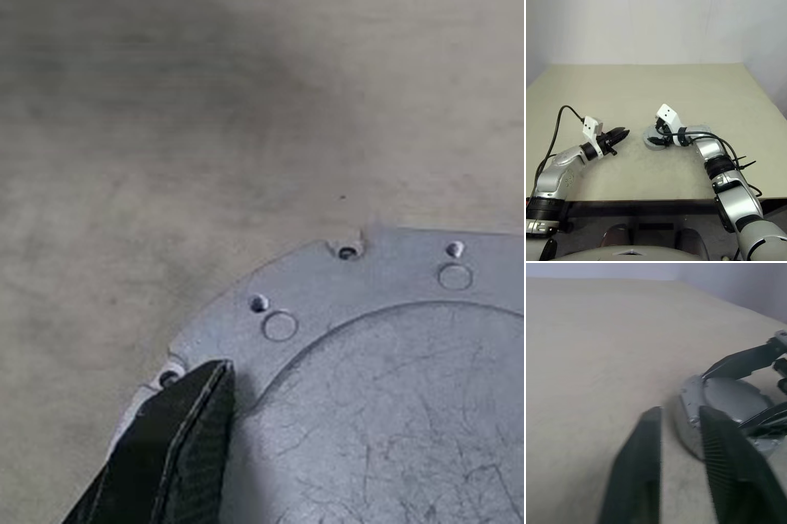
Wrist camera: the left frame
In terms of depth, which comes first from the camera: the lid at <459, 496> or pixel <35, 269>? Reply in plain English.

The lid at <459, 496> is closer.

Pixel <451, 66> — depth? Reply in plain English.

I'd say 7.5 inches.

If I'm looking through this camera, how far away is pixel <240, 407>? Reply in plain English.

That's 4.0 inches.

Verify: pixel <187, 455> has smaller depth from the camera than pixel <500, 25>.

yes

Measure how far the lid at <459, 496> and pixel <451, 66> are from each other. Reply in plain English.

My estimate is 5.0 inches.

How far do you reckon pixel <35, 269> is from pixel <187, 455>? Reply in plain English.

About 3.4 inches, straight-line.

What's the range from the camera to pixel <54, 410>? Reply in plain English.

Estimated at 5.6 inches.

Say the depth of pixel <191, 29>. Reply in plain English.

It's about 7.9 inches away.

